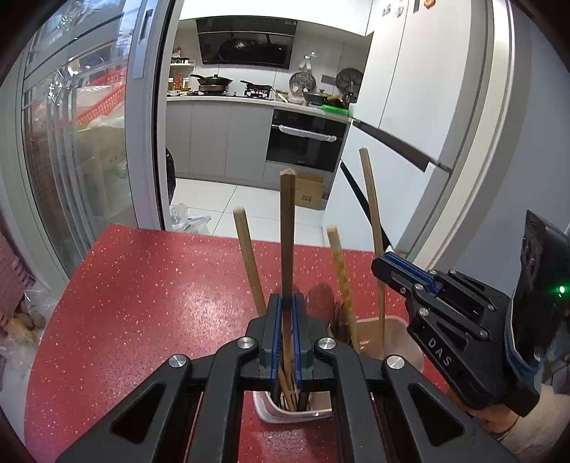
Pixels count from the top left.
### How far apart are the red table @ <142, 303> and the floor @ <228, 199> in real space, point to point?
around 149.8 centimeters

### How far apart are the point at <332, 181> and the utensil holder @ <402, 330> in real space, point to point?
around 179.0 centimeters

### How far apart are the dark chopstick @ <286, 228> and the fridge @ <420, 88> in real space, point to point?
around 70.2 centimeters

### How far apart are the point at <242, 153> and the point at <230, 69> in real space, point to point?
around 97.2 centimeters

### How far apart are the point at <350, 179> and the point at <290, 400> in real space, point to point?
around 104.3 centimeters

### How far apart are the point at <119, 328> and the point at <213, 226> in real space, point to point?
around 120.4 centimeters

